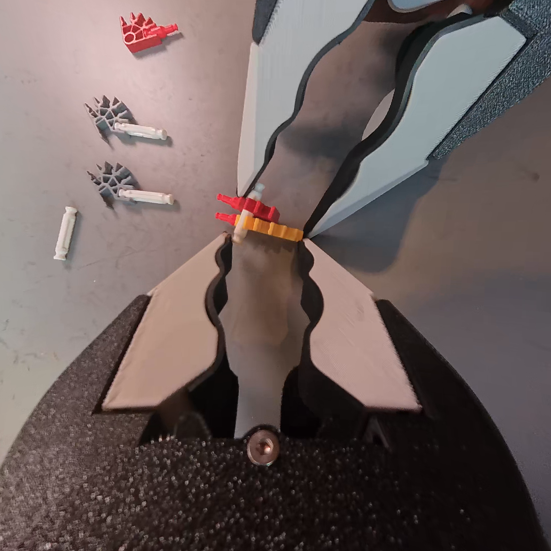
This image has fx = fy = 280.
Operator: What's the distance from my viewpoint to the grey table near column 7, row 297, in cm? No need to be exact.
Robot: 17
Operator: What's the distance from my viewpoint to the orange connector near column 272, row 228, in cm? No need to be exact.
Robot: 14
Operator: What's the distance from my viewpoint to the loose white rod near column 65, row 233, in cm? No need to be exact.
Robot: 17
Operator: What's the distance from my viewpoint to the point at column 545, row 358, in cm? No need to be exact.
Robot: 14
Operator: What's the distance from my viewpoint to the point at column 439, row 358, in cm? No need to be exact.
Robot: 8
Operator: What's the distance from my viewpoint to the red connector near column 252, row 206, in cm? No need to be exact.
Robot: 14
